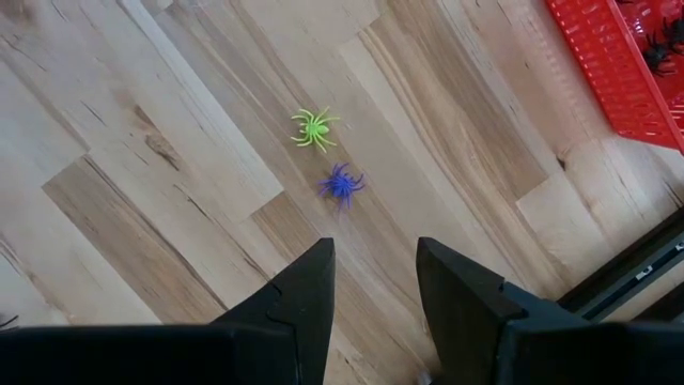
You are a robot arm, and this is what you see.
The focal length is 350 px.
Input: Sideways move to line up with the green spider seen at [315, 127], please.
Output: left: 3.4 cm
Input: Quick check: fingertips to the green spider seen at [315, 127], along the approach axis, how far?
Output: 15.2 cm
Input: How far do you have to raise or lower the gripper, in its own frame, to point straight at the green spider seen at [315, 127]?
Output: up: 1.2 cm
